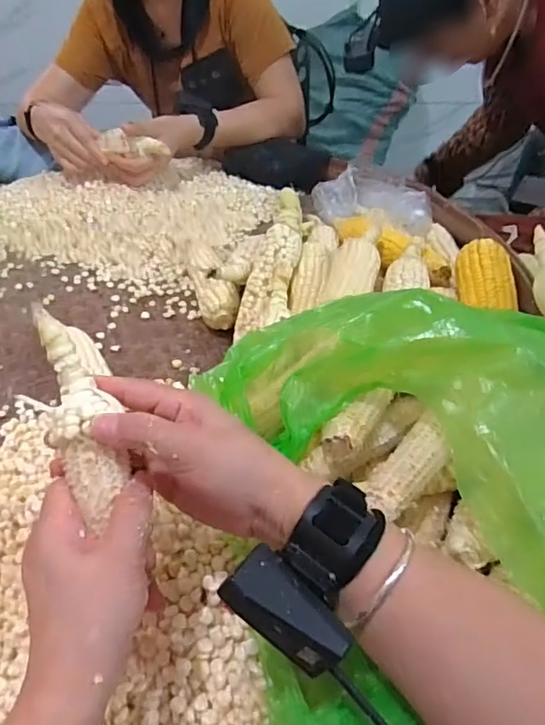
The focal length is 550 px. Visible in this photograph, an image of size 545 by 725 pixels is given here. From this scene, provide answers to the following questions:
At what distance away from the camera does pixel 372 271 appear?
63.6cm

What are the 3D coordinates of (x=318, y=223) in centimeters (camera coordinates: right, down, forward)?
(6.7, -20.0, 79.6)

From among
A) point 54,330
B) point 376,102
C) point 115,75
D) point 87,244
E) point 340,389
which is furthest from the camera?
point 376,102

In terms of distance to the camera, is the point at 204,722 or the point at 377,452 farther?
the point at 377,452

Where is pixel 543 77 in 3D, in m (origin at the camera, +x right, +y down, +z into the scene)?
(0.441, -0.464, 0.903)

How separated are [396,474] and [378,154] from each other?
193.8 cm

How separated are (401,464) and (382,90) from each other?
187.7 centimetres

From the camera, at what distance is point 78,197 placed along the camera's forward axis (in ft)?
2.941

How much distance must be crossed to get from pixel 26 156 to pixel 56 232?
0.342 m

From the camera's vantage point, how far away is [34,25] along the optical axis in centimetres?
209.2

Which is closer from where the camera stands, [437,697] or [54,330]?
[437,697]

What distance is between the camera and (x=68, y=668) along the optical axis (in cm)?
26.2

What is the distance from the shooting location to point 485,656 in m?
0.276

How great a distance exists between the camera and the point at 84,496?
0.322 metres

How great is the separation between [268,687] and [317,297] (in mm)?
396

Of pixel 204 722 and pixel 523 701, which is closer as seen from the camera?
pixel 523 701

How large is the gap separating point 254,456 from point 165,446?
0.052 meters

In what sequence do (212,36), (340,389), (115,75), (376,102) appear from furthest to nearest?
(376,102) > (115,75) > (212,36) > (340,389)

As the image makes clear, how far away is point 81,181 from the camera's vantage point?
0.949 meters

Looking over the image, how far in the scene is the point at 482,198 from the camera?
8.186 feet

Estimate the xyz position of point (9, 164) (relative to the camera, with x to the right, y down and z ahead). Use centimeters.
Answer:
(-51.2, -38.6, 106.6)

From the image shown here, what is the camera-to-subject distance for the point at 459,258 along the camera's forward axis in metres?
0.656

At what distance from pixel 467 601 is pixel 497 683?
38 millimetres
